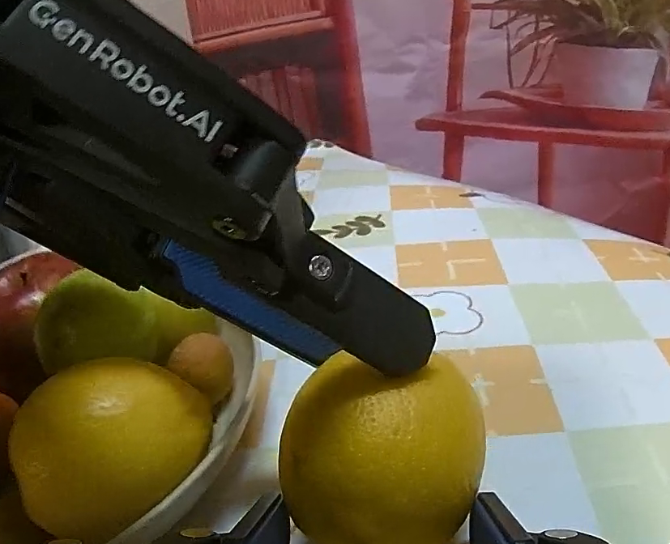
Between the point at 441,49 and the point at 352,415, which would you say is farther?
the point at 441,49

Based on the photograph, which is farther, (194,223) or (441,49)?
(441,49)

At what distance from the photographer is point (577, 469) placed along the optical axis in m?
0.179

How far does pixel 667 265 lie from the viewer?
29.6 cm

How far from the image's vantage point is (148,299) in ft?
0.687

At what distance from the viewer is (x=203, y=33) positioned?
73.5 cm

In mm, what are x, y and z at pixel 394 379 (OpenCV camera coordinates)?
(12, 23, 127)

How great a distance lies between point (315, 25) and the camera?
0.719 meters

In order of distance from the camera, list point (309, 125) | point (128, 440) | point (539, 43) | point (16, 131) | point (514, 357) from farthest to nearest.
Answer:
point (309, 125)
point (539, 43)
point (514, 357)
point (128, 440)
point (16, 131)

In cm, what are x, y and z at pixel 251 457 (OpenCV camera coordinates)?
(-3.0, 6.4, 20.4)

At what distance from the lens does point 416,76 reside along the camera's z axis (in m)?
0.740

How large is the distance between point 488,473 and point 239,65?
26.75 inches

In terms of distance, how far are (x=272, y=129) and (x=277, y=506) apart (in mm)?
79

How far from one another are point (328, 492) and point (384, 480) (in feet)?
0.040

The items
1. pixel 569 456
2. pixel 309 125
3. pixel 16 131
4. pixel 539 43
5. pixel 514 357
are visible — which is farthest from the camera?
pixel 309 125

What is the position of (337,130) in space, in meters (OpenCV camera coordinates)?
(0.001, -0.185, 0.778)

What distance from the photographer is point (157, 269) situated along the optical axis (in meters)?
0.162

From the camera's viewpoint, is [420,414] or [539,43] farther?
[539,43]

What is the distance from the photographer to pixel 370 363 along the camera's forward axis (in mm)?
125

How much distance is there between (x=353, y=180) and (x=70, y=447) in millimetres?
354

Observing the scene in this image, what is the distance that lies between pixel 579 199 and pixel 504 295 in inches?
22.50

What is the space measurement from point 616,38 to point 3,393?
75.8 cm

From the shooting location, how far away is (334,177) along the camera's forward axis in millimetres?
481
